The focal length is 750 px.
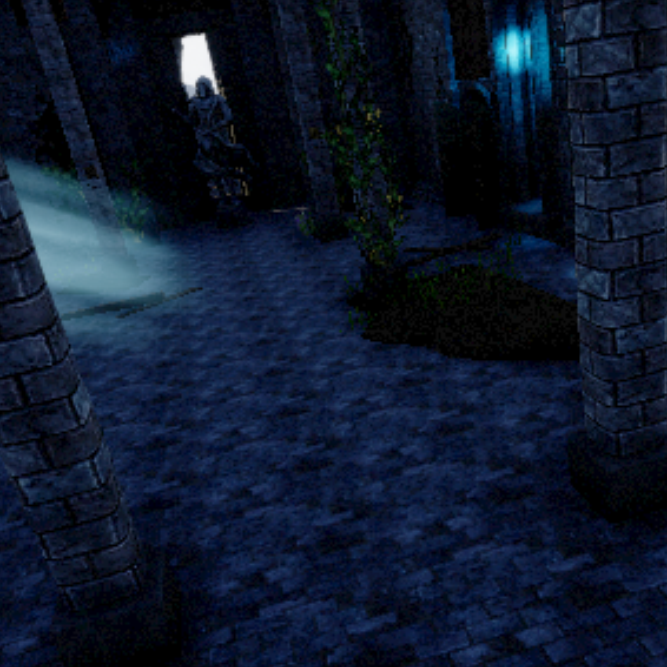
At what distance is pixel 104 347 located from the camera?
13.1 metres

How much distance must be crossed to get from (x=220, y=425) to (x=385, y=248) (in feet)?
16.7

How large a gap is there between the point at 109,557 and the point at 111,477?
0.52 meters

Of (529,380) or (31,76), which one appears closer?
(529,380)

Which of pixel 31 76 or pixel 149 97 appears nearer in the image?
pixel 31 76

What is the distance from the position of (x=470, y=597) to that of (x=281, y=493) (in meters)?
2.48

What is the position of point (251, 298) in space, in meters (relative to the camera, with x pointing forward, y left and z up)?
(14.64, 1.48, 0.57)

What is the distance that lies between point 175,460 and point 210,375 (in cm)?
261

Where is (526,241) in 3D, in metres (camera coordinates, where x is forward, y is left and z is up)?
(15.10, -3.91, 1.76)

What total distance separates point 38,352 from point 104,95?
18.5m

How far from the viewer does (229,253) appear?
19.5 metres

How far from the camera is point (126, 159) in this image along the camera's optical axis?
861 inches

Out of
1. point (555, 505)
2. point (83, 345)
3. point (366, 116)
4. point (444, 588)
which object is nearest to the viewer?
point (444, 588)

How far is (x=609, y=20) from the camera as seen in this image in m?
4.62

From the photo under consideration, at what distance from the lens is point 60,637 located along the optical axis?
486 cm

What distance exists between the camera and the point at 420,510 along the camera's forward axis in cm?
626

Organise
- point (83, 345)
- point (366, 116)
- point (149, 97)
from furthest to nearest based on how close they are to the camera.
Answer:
point (149, 97)
point (83, 345)
point (366, 116)

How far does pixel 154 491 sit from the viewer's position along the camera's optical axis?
7.60 meters

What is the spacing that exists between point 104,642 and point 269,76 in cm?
2217

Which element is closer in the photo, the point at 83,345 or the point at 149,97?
the point at 83,345

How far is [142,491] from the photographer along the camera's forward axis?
25.1 feet

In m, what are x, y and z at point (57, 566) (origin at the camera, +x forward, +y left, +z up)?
(4.86, 1.74, -1.51)

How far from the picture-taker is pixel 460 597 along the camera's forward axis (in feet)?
16.6
